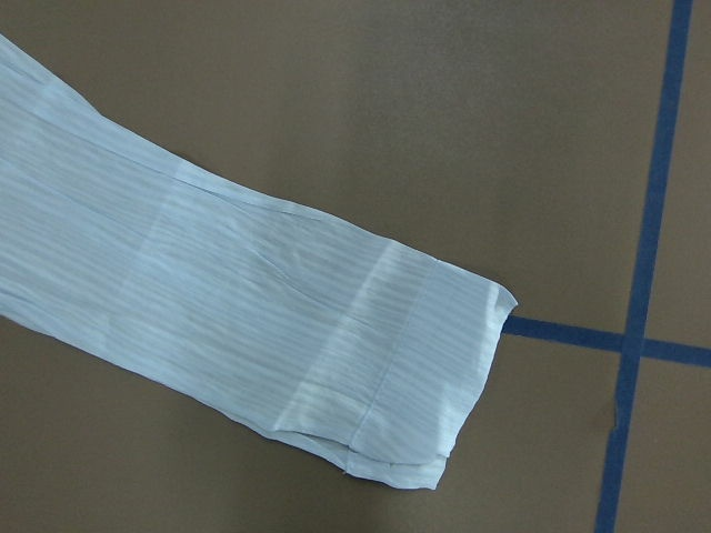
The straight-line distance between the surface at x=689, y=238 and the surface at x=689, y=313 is four centimetres.
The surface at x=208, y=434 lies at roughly twenty-eight centimetres from the camera.
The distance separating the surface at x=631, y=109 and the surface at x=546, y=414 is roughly seventeen centimetres.
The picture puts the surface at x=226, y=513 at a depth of twenty-eight centimetres.
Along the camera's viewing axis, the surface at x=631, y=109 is twenty-eight centimetres out.
